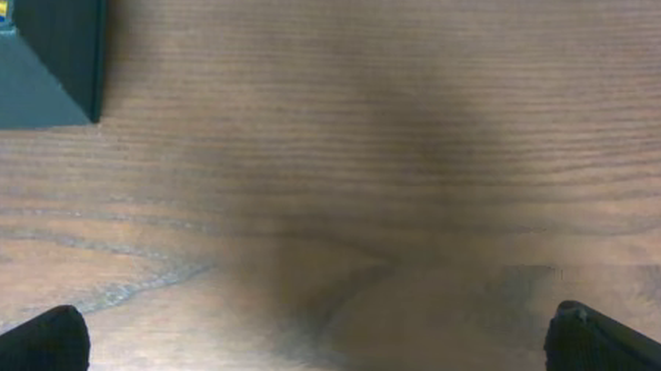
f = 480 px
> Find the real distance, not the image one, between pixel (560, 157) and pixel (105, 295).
0.23 m
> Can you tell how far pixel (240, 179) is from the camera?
0.22 m
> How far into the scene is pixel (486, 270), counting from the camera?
0.23 m
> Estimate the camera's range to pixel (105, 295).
0.20 m
